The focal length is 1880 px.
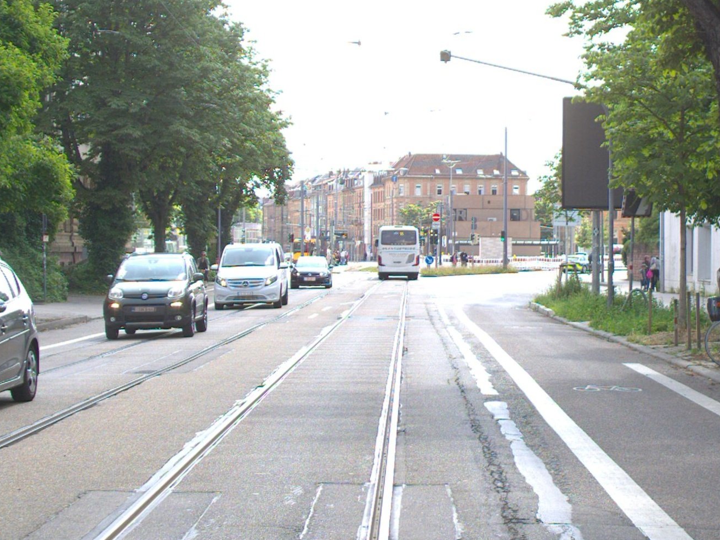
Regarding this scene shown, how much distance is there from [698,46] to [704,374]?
17.9 feet

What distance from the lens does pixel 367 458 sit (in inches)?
543

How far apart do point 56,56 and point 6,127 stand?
11.3 feet

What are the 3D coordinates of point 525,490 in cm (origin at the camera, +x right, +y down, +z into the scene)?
(107, 141, 1210)

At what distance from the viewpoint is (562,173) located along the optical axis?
2312 inches

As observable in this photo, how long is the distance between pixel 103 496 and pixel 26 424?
5112mm

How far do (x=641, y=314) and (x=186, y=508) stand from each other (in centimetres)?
2736

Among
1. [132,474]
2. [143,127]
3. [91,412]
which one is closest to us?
[132,474]

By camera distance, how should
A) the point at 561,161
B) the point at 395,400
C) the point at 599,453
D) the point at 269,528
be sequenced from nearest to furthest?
the point at 269,528 < the point at 599,453 < the point at 395,400 < the point at 561,161

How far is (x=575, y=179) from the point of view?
58820 millimetres

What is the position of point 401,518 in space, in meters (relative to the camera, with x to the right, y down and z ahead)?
(0.24, 1.42, 10.83)

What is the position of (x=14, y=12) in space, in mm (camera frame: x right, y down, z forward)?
(-8227, -6092, 45090)

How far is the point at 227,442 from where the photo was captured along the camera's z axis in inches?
608

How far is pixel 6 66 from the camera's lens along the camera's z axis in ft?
138

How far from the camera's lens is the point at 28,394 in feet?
65.9

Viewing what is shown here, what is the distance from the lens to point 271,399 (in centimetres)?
1987

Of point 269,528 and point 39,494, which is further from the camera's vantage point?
point 39,494

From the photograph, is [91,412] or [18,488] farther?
[91,412]

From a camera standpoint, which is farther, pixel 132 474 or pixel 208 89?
pixel 208 89

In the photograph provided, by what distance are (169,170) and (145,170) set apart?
2.44 metres

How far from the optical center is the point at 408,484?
12341mm

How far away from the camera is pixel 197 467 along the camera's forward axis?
525 inches

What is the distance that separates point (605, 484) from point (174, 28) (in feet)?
197
